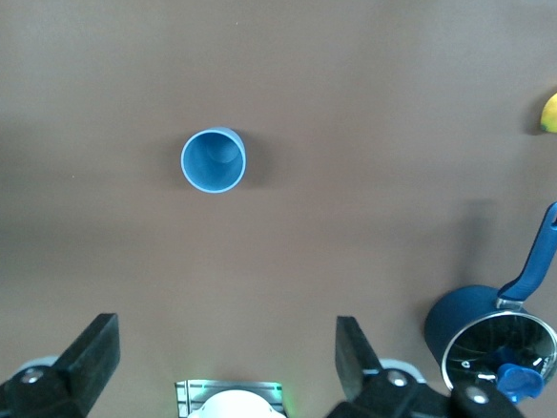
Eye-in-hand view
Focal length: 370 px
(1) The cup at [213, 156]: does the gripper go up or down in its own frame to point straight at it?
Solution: up
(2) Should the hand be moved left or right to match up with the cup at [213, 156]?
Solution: left
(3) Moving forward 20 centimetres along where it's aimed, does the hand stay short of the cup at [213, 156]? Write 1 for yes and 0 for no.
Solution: 1
